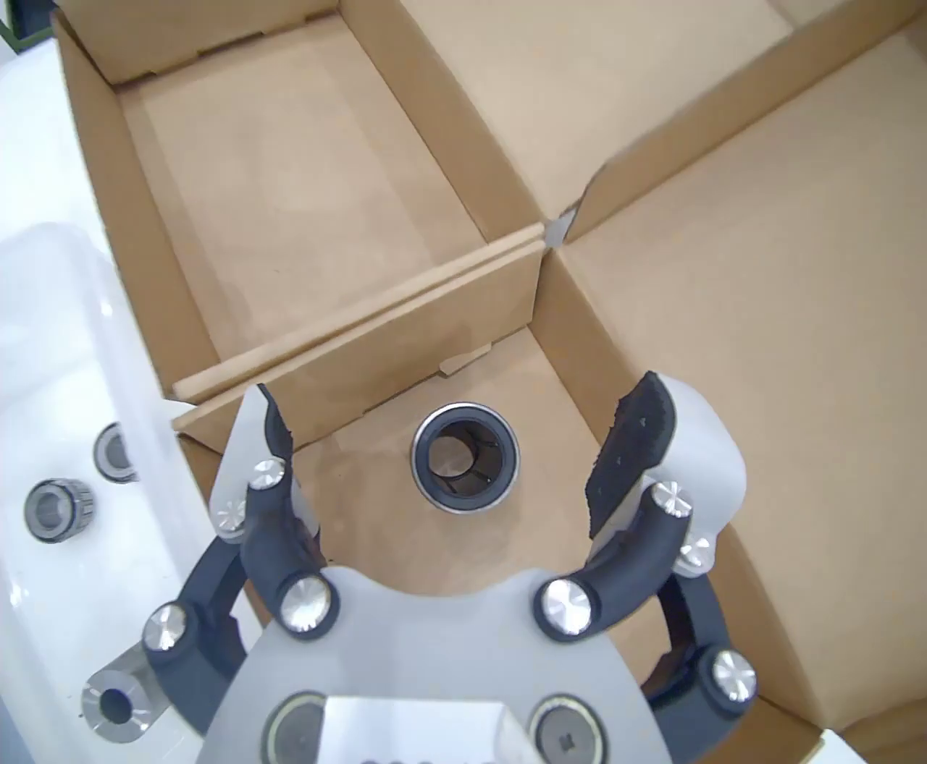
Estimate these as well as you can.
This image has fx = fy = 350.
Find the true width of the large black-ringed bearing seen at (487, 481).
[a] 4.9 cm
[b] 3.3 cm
[a]
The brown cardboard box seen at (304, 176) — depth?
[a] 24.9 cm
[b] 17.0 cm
[a]
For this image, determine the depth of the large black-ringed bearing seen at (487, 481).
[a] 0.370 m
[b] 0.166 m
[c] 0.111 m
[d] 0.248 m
[b]
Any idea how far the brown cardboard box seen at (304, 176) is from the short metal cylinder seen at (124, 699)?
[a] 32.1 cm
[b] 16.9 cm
[a]
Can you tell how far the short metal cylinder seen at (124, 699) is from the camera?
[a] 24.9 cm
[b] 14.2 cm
[b]
